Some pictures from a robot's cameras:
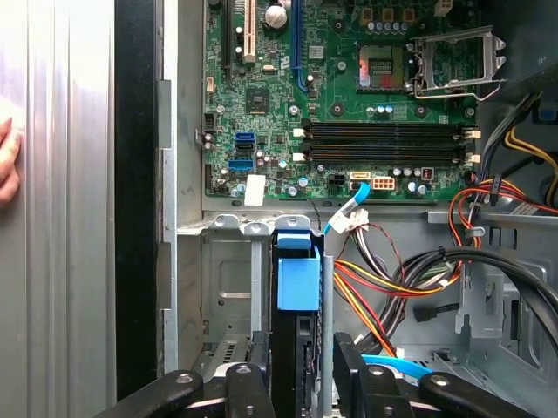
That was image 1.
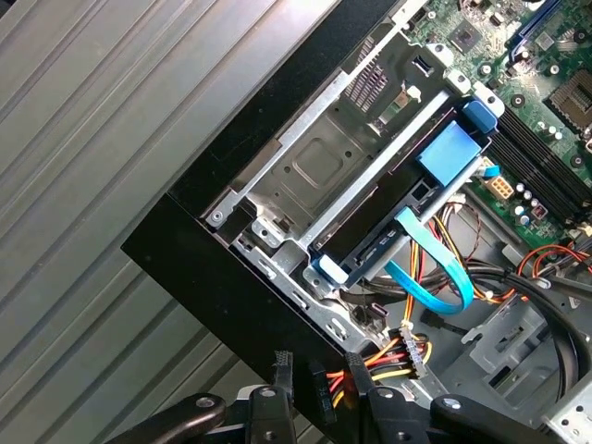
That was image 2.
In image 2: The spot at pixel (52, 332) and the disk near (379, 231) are 34 cm apart.
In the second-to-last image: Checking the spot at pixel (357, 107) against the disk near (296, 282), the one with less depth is the disk near (296, 282).
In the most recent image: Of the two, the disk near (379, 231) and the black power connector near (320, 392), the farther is the disk.
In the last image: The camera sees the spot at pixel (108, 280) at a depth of 35 cm.
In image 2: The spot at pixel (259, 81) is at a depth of 34 cm.
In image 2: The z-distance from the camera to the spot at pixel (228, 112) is 34 cm.
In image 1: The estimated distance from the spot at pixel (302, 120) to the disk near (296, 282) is 16 cm.
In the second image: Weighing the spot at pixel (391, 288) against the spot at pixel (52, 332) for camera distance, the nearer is the spot at pixel (391, 288).
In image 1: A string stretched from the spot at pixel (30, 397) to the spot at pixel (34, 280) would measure 12 cm.
